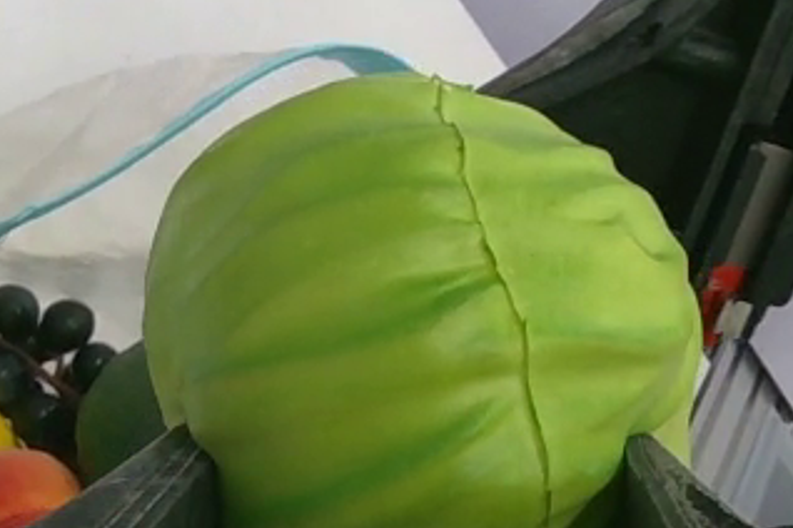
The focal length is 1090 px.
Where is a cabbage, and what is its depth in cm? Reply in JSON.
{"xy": [422, 394], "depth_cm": 11.9}
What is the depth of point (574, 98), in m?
0.235
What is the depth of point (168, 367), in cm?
13.5
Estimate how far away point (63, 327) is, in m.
0.380
